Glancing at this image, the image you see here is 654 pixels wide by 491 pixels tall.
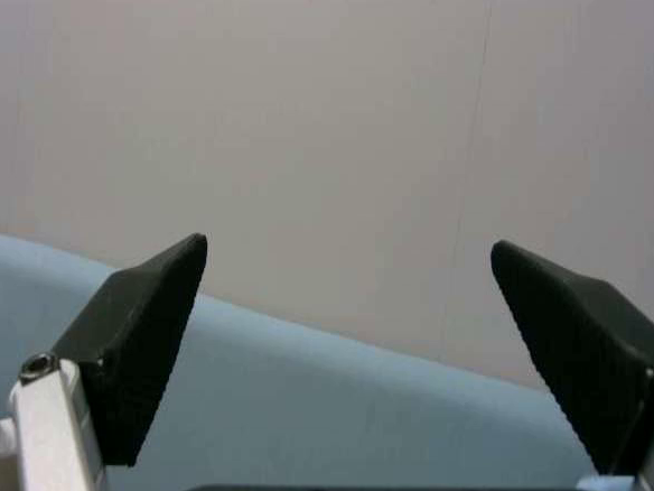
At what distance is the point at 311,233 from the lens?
459mm

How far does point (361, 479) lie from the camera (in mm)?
333

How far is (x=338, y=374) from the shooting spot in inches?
13.50

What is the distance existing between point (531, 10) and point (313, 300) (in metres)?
0.356

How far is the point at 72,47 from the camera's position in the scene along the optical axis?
1.585 ft

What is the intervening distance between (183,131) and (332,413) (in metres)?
0.332

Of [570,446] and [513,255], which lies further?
[570,446]

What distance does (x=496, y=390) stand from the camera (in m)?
0.330

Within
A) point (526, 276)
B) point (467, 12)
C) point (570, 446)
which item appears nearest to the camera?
point (526, 276)

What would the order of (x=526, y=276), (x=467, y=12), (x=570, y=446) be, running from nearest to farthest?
(x=526, y=276), (x=570, y=446), (x=467, y=12)

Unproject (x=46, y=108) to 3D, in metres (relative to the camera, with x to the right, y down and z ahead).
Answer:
(-0.390, -0.143, 0.492)

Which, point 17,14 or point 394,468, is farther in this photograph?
point 17,14

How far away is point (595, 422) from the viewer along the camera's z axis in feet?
0.277

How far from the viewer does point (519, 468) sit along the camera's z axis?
309 millimetres

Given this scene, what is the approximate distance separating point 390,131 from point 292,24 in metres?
0.157

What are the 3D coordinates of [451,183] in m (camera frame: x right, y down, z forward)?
(0.149, -0.056, 0.438)

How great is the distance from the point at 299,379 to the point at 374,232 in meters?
0.171

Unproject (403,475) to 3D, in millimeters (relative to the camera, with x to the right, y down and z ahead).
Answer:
(69, 156, 326)

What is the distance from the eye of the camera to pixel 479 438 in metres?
0.316

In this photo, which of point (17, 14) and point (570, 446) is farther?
point (17, 14)

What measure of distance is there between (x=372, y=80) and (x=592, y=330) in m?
0.396

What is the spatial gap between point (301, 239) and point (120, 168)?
264 millimetres

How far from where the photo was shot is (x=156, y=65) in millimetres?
477
